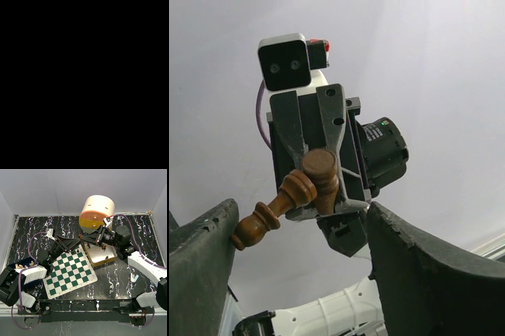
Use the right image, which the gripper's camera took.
Along the gripper's forward direction, how far do the fingertips have left to the cam at (286,63)? (in centimetres) -> 15.4
Q: lateral offset of the cam at (286,63) from the end effector's fingertips. (in centimetres) -> left by 1.4
